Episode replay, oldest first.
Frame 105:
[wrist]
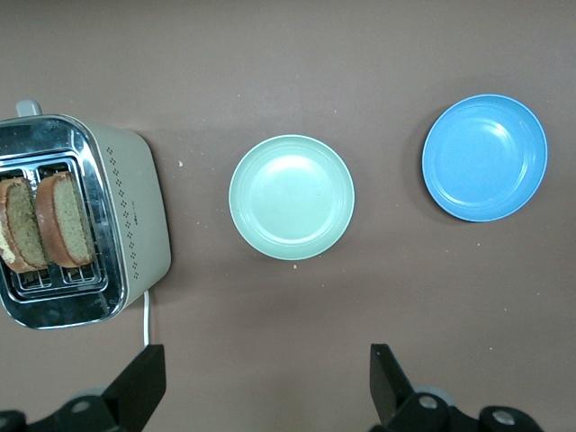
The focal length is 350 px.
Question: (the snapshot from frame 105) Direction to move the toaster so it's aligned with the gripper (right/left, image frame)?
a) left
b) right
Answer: b

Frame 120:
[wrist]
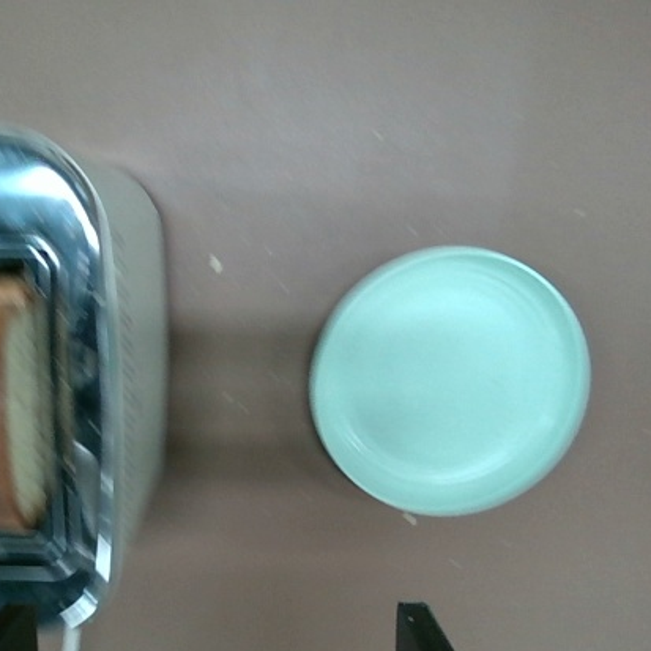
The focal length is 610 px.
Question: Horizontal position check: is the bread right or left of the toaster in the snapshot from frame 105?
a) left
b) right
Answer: a

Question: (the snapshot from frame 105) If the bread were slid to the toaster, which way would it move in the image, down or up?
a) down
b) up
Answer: b

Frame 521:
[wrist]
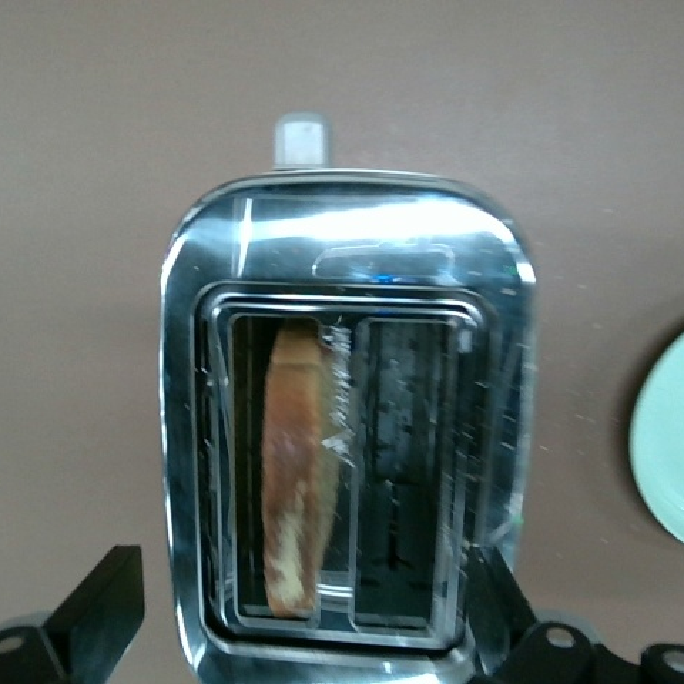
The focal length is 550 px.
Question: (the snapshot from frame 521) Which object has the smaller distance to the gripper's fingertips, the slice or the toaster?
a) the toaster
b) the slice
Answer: b

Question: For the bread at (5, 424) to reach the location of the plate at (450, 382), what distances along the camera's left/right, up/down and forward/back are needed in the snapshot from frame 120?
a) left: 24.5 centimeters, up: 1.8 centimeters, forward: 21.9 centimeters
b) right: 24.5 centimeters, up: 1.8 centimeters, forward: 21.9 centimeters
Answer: b

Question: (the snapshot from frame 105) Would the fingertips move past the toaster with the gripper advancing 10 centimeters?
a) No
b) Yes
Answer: a

